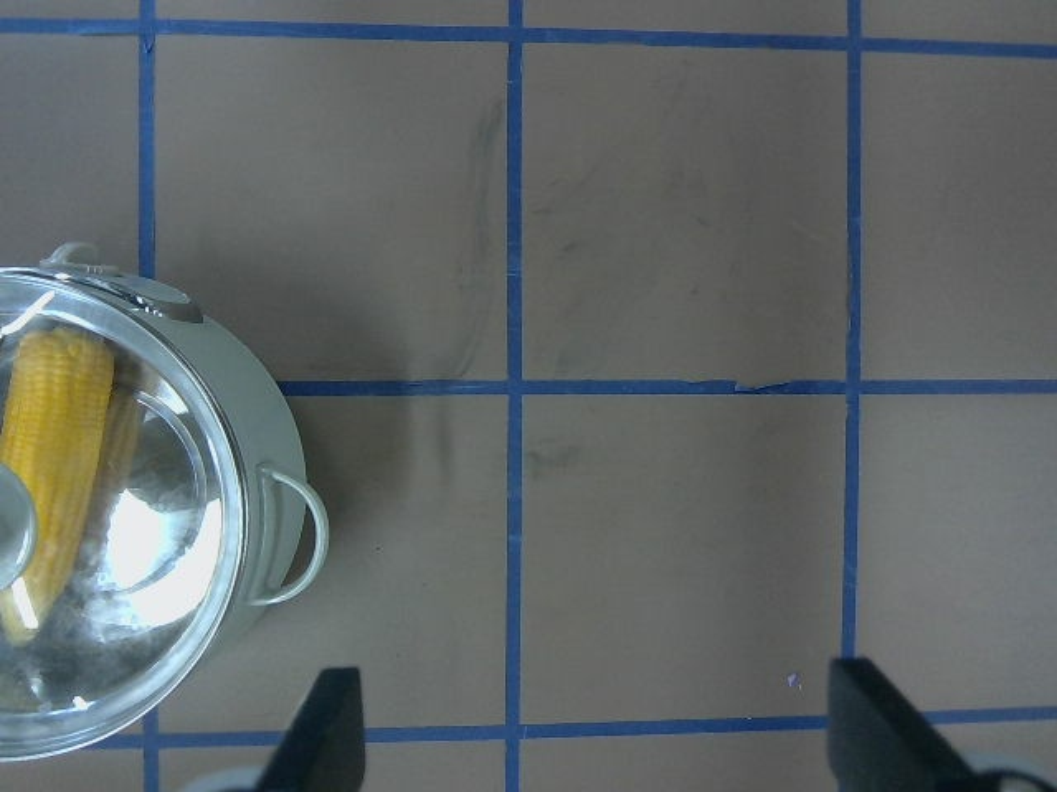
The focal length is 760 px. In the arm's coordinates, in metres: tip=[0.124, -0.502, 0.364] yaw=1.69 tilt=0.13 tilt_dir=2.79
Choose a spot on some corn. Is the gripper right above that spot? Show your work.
Corn: at (52, 461)
Going straight down, the gripper lands at: (522, 491)
Gap right in the image ~ -0.260 m
Gap up in the image ~ 0.033 m
Image right, in the arm's axes = (cos(yaw), sin(yaw)) = (cos(1.69), sin(1.69)) = (-0.119, 0.993)
Image up, in the arm's axes = (-sin(yaw), cos(yaw)) = (-0.993, -0.119)
Move = gap right * image right + gap up * image up = -0.260 * (-0.119, 0.993) + 0.033 * (-0.993, -0.119) = (-0.002, -0.262) m
Goal = tip + move = (0.124, -0.502) + (-0.002, -0.262) = (0.122, -0.764) m
Distance to move = sqrt((-0.002)**2 + (-0.262)**2) = 0.262 m
Lined up (within 0.02 m)? 0.262 >= 0.02, so no
